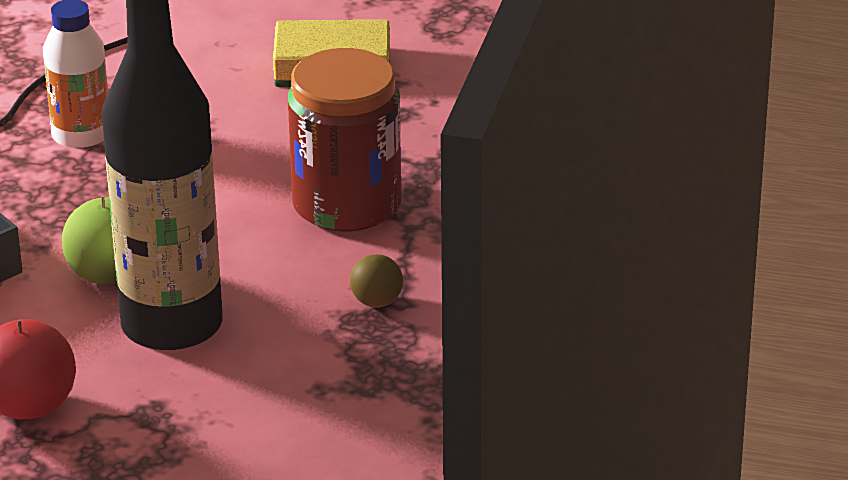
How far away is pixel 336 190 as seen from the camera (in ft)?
7.049

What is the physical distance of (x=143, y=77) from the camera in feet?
6.364

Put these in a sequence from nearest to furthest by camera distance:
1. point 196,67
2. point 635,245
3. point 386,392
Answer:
1. point 635,245
2. point 386,392
3. point 196,67

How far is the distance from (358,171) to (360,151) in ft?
0.059

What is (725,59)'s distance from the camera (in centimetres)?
225.6

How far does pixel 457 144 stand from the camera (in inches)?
52.07

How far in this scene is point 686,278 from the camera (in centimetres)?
220.0

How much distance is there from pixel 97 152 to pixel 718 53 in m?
0.507

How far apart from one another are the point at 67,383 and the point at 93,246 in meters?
0.148

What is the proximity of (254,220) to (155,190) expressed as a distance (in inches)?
8.87

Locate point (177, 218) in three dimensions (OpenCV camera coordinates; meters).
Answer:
(-0.175, -0.015, 1.991)

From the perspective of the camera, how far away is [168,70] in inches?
76.49

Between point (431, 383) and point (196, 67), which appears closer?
point (431, 383)

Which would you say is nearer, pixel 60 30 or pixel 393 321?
pixel 393 321

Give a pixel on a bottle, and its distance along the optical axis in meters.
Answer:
[75,76], 2.239 meters

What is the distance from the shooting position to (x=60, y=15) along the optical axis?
2.222m

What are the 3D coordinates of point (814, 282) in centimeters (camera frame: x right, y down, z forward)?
(51.9, 5.6, 371.9)

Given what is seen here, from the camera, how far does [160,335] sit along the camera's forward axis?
204.8 cm
